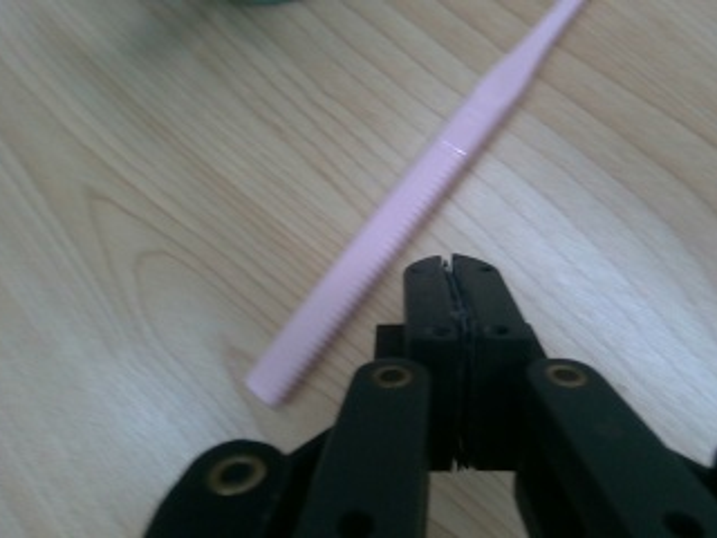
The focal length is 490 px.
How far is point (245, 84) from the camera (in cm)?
15.7
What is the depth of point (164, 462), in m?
0.138
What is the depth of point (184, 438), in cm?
13.8
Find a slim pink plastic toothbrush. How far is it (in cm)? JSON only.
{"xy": [317, 319], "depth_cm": 13.3}
